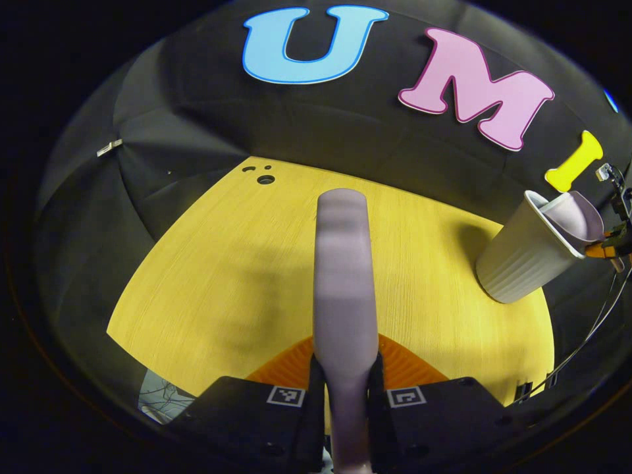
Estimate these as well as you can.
Find the distance between the desktop at (239, 263) and the camera.
~0.398 m.
Give me the depth of the bin at (519, 253).
~0.270 m.
Using depth, how far is the desktop at (239, 263) from pixel (452, 287)?
~0.456 m.
So how far is pixel (490, 110) from pixel (290, 162)?
~0.610 m.
